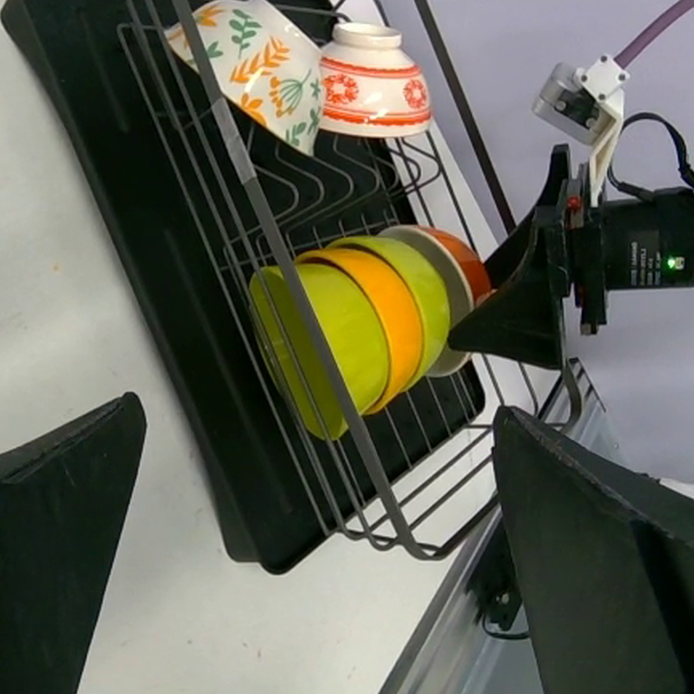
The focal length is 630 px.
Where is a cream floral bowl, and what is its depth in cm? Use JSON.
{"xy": [264, 57], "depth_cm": 35.6}
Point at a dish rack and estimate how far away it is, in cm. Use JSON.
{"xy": [264, 201], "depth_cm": 32.8}
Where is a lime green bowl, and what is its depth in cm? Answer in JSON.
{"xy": [424, 281], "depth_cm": 39.6}
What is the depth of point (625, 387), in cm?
84.7
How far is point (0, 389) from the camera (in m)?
0.35
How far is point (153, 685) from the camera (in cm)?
37.7
